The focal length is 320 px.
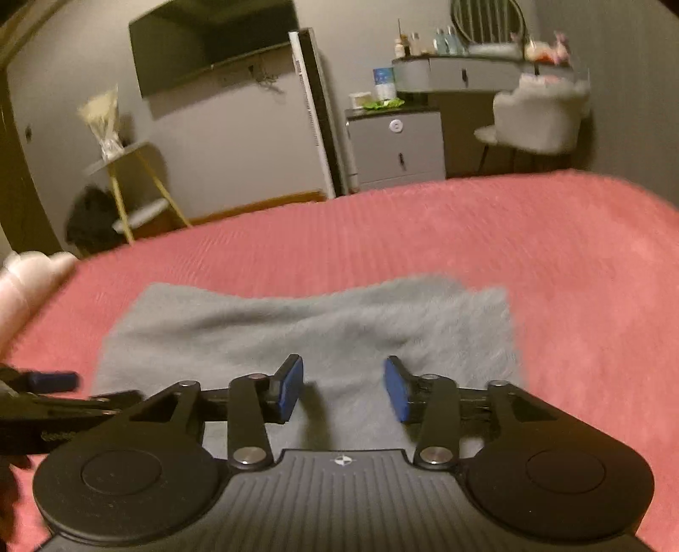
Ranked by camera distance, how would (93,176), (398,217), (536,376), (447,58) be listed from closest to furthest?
(536,376)
(398,217)
(447,58)
(93,176)

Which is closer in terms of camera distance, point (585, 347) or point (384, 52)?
point (585, 347)

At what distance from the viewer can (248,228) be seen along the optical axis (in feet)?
1.476

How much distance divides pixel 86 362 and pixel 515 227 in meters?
0.540

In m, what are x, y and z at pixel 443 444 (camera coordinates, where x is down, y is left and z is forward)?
(0.034, -0.021, 0.060)

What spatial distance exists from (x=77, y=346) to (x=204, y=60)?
173.1cm

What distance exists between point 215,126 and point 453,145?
4.497 ft

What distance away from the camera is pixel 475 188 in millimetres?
430

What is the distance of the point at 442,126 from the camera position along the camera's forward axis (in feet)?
4.434

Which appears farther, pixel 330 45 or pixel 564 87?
pixel 330 45

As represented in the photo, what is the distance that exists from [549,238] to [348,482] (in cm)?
34.4

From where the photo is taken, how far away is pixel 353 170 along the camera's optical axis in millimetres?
1569

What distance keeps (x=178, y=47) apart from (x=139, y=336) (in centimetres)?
188.7

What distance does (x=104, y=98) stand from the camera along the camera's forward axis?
47.87 inches

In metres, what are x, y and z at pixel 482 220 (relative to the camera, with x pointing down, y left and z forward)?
(-0.079, -0.165, 0.348)

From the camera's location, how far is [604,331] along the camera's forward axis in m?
0.182

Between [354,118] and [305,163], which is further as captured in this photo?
[305,163]

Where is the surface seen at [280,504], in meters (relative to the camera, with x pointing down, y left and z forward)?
(0.037, 0.011, 0.044)

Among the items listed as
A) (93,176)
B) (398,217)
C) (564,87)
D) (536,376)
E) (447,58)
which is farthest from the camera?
(93,176)

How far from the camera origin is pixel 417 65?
1156 mm

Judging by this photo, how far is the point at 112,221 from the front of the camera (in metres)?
1.562

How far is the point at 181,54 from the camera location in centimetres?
125.9

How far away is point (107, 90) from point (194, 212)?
1139mm
